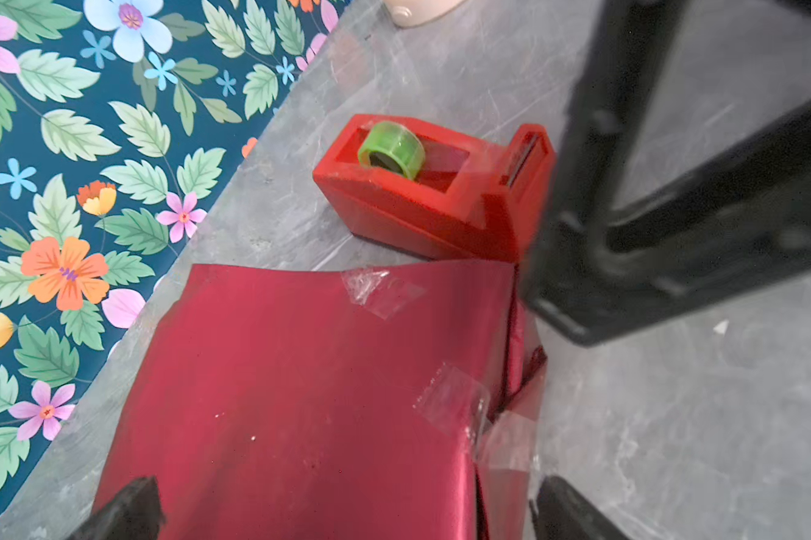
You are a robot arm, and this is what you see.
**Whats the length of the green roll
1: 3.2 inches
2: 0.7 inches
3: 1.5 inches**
3

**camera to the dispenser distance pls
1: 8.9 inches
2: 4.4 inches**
1

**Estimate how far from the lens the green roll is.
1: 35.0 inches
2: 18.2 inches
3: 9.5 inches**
3

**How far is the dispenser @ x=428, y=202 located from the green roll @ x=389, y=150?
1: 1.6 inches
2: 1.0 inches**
1

